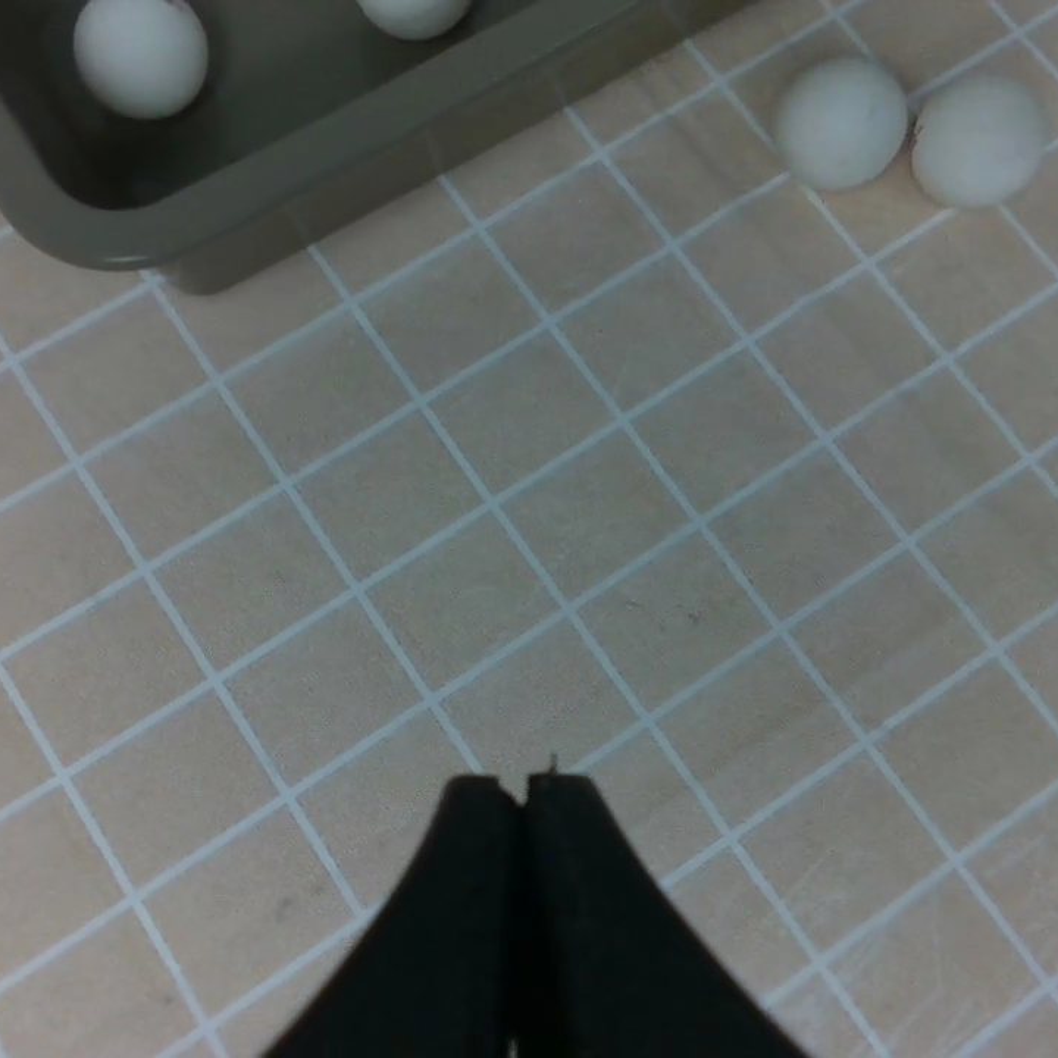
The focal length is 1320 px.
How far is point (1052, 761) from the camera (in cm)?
37.7
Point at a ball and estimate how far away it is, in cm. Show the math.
Pixel: (141, 53)
Edge pixels: (75, 60), (206, 60)
Span in pixels = 206 - 75 = 131 px
Real span ≈ 3.8 cm
Depth = focal length × real span / span in pixels = 1320 × 3.8 / 131 = 38.3 cm
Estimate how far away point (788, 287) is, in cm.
41.7
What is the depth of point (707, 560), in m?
0.391
